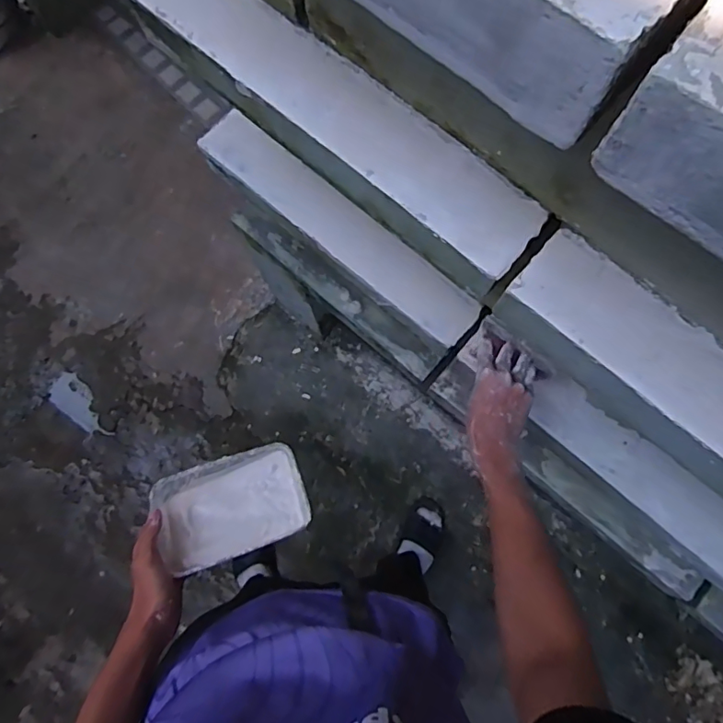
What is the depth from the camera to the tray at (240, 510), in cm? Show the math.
Opposite edges: (157, 544), (305, 488)
Actual size across the view ≈ 18.4 cm
Apparent size = sqrt((305 - 157)^2 + (544 - 488)^2) = 158 px
Focal length ≈ 520 px
Depth = focal length * actual size / apparent size = 520 * 18.4 / 158 = 60.6 cm
